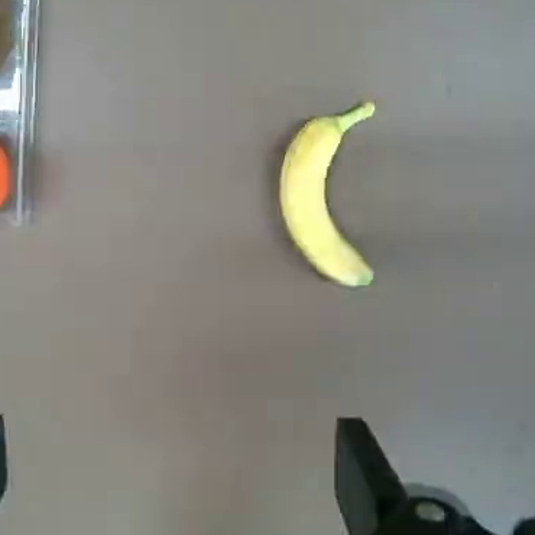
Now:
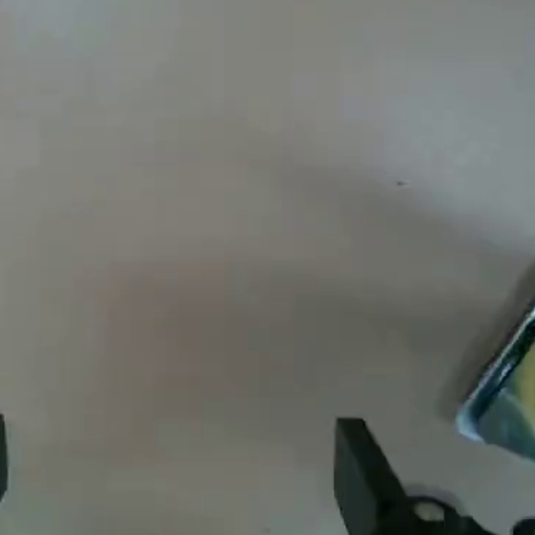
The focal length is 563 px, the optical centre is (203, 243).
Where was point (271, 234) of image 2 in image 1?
[355, 189]
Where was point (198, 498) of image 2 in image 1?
hidden
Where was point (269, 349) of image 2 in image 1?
[401, 291]
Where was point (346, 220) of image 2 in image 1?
[416, 145]
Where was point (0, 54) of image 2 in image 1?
[66, 143]
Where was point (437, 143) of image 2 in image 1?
[465, 40]
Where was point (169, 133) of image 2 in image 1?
[230, 143]
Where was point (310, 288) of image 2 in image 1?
[412, 220]
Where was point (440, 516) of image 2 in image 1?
on the gripper
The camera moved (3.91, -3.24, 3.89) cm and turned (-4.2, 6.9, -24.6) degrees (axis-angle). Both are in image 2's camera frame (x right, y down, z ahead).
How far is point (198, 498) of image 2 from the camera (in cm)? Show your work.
Same point in image 1: hidden, so can't triangulate
Estimated depth ≈ 61.1 cm
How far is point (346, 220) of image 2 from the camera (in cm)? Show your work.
Same point in image 1: (416, 145)
Lens distortion: small
With the camera's turn undone = (416, 145) rotated by (4.2, -6.9, 24.6) degrees = (374, 189)
Disparity in y = 189 - 220 = -31 px
Pixels from centre = 189 - 243 = -54 px
Depth = (focal length · move down - pixels from centre · move ahead) / disparity = (563 · (-3.24) - (-54) · 3.89) / (-31) = (-1824.12 - (-210.06)) / (-31) = -1614.06 / (-31) = 52.1 cm
